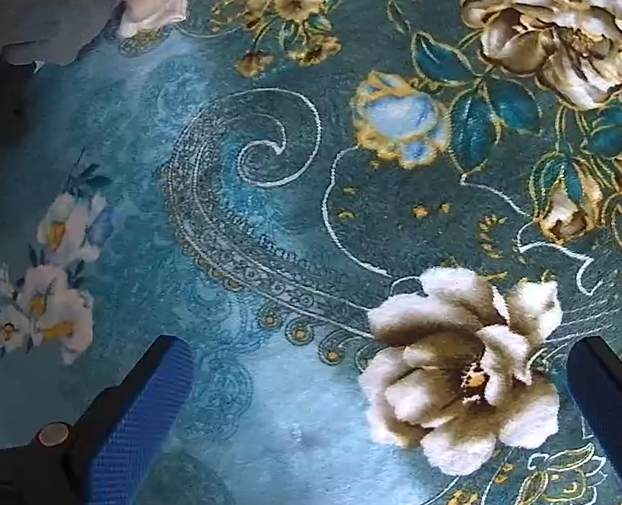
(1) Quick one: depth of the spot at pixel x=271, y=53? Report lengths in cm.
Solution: Depth: 35.6 cm.
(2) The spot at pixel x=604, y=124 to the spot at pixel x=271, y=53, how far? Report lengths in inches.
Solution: Around 11.6 in, point to point.
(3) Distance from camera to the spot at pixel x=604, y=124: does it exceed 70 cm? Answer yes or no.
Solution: no
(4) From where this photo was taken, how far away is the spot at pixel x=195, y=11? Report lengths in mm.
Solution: Somewhere near 377 mm.
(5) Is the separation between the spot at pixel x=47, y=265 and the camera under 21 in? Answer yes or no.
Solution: yes
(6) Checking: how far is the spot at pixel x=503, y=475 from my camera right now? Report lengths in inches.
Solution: Looks like 11.3 in.
